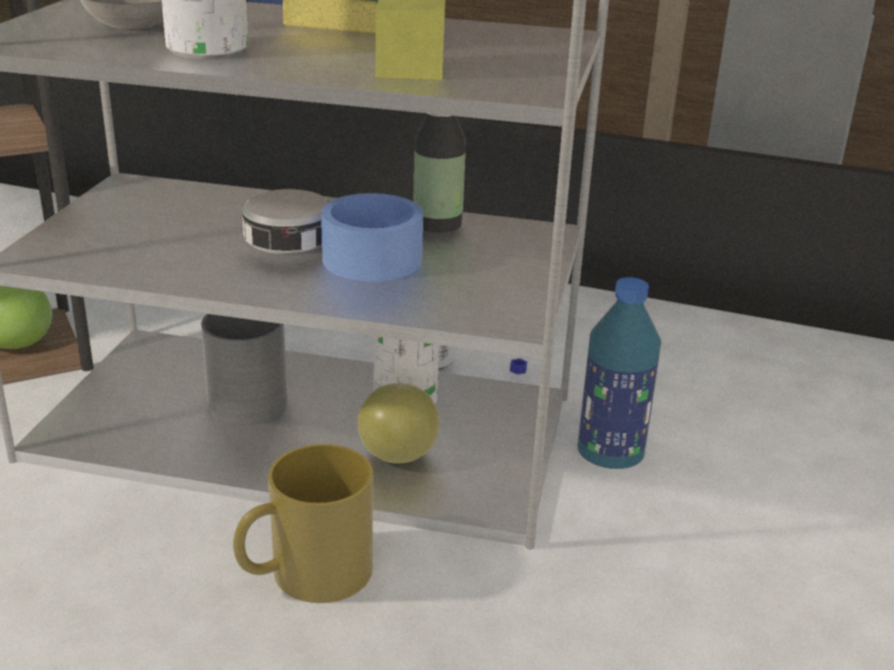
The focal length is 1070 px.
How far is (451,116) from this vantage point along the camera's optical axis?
1018 mm

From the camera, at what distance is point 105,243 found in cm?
101.0

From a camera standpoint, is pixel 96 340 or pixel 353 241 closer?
pixel 353 241

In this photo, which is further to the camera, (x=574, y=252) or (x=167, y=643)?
(x=574, y=252)

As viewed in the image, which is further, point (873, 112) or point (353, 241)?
point (873, 112)

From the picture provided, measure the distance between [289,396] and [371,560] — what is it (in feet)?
0.938

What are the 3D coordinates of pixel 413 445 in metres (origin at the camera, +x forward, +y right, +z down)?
(1.012, -0.032, 0.104)

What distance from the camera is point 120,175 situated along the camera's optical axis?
1.168 metres

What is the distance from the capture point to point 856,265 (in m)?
1.370

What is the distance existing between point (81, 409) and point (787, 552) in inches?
28.07

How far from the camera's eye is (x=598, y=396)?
1.044 meters

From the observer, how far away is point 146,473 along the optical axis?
1.021m

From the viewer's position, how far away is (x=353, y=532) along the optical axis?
86.9cm

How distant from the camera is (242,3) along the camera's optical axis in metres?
0.859

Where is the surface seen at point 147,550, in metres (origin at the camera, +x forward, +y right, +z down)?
(0.942, -0.264, 0.190)

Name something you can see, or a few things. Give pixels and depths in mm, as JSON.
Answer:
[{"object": "block", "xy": [410, 38], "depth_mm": 814}]

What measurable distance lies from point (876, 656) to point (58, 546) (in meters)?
0.697

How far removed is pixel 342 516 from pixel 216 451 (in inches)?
9.76
